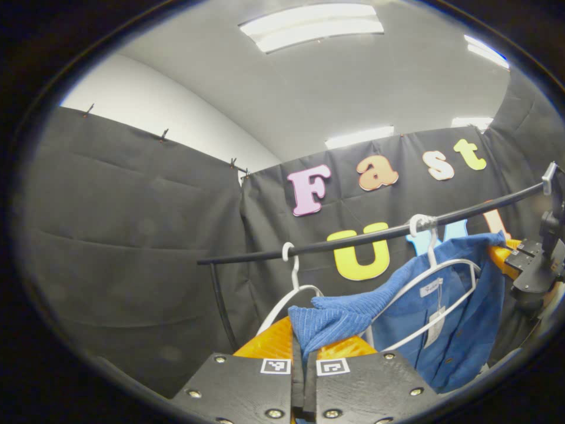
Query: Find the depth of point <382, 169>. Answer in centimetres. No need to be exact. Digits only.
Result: 98
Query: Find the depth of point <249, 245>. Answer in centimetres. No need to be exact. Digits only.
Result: 113
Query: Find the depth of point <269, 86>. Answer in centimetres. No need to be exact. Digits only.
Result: 168
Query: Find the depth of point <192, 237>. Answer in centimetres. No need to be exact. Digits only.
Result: 89
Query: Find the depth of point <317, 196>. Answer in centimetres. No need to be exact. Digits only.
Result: 110
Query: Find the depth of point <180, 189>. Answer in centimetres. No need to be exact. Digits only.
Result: 94
